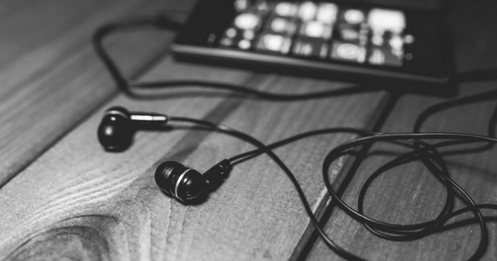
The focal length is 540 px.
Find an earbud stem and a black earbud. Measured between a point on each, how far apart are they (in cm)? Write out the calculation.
Earbud stem: pixel (148, 118), depth ≈ 20.5 cm
Black earbud: pixel (188, 179), depth ≈ 17.4 cm
Gap across the image ≈ 2.7 cm
Depth gap = 20.5 − 17.4 = 3.1 cm
Distance = √(gap across the image² + depth gap²) = √(2.7² + 3.1²) = 4.1 cm
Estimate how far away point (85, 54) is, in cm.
25.7
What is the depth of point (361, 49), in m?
0.24
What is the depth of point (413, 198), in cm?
18.3
